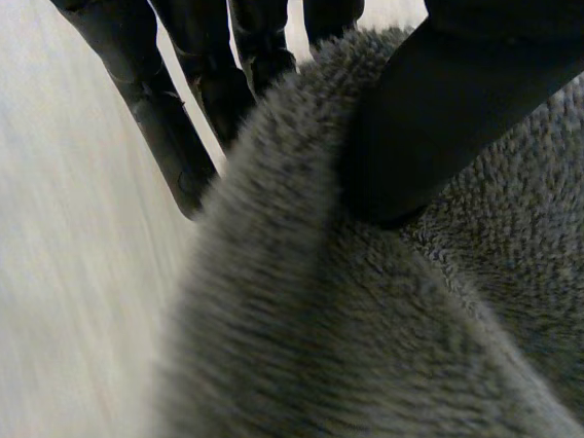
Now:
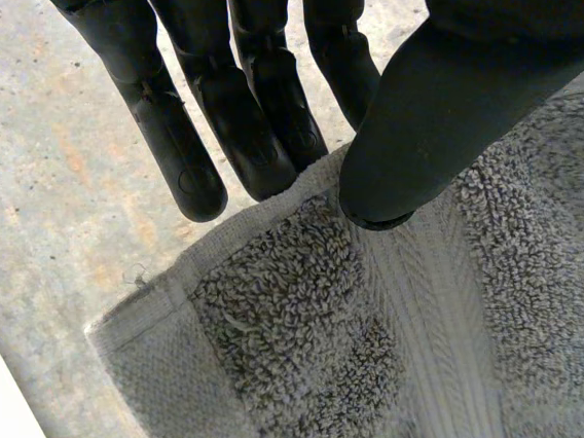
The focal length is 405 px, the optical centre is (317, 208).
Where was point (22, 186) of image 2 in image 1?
out of view
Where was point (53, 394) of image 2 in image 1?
out of view
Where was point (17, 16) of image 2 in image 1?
out of view
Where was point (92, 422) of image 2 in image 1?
out of view
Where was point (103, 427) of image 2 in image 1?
out of view
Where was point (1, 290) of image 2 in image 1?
out of view
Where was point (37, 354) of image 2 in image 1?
out of view
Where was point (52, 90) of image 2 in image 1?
out of view
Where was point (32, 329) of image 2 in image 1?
out of view
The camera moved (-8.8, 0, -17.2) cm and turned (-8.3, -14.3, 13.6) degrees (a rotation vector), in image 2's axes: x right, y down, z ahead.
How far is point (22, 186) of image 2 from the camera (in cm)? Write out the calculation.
Match in image 1: out of view, so can't triangulate
Depth ≈ 62.8 cm
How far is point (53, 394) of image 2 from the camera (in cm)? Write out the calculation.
Match in image 1: out of view, so can't triangulate
Depth ≈ 61.5 cm
